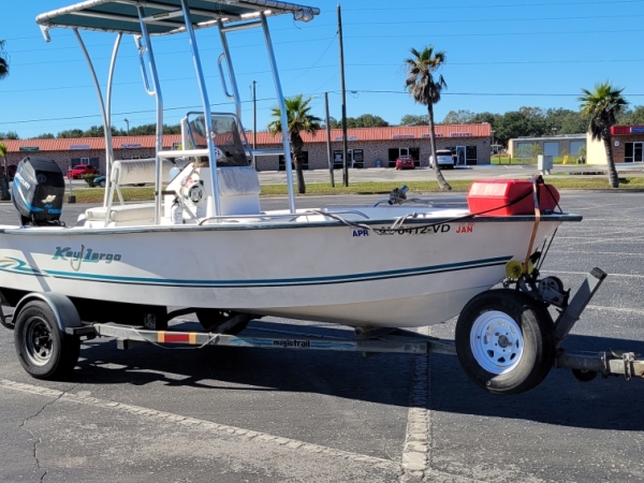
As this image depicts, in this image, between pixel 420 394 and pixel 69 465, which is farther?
pixel 420 394

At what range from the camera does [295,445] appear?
17.5 feet

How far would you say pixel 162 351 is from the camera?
816 cm

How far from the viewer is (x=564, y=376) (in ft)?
22.3

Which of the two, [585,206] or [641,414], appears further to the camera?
[585,206]

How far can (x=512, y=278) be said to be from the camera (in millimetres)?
5735

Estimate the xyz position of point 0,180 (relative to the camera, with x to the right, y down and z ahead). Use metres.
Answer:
(-17.84, -3.37, 45.51)

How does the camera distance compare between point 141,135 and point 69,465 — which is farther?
point 141,135

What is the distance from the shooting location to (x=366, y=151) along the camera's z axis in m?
78.0

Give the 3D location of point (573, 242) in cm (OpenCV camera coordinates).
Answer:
(476, 1, 1599)

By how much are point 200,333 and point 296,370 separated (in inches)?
42.8

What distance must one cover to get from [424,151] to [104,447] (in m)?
72.2

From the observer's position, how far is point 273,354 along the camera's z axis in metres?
7.87

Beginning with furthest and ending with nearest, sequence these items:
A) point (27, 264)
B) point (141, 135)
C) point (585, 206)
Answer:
point (141, 135) → point (585, 206) → point (27, 264)

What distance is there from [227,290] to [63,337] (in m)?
1.57

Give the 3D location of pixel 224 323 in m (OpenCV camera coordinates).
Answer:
(-0.84, 0.71, 7.12)

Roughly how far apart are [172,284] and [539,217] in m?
2.83

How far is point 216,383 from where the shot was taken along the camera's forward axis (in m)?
6.89

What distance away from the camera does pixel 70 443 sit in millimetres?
5434

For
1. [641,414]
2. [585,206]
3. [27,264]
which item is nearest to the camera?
[641,414]

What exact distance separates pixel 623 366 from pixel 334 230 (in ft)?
6.81

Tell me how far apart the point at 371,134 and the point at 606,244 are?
62579 mm

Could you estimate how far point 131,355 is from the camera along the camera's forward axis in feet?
26.3
